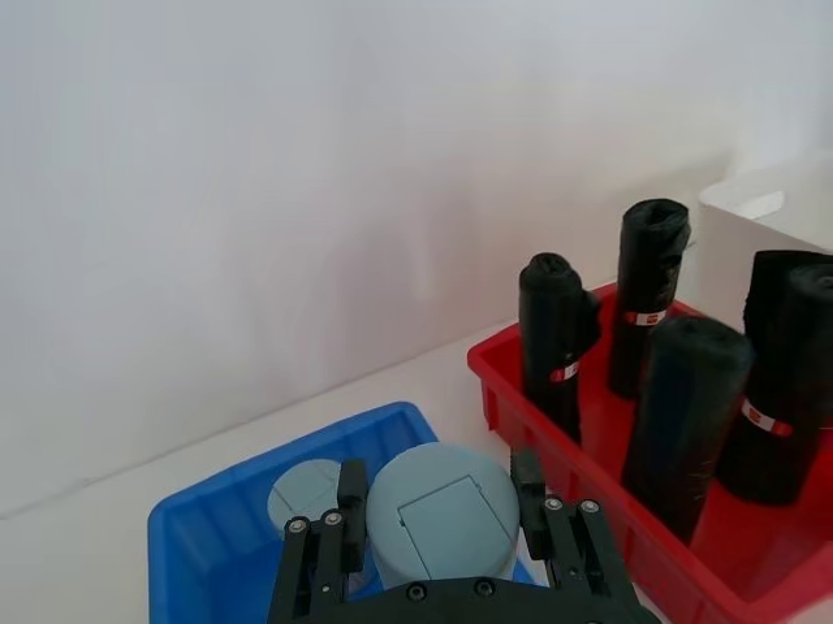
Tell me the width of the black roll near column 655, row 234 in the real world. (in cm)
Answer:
3.7 centimeters.
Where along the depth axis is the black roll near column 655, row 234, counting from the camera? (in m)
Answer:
0.328 meters.
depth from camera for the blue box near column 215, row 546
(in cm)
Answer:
33.2 centimeters.
